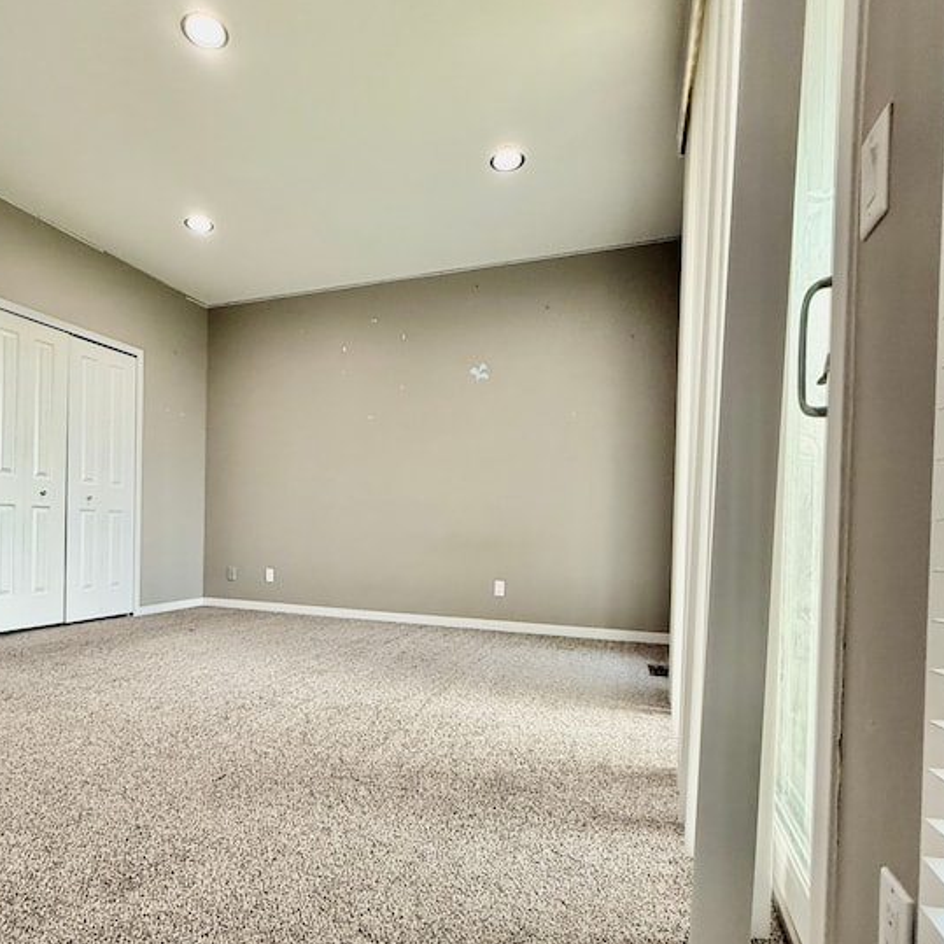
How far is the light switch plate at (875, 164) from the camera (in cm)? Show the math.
Edges: (890, 104), (861, 240)
Real size ~ 16.4 cm
Apparent size = sqrt((890 - 861)**2 + (240 - 104)**2) = 139 px
Focal length ~ 620 px
Distance from the camera = focal length * real size / apparent size = 620 * 16.4 / 139 = 73.2 cm
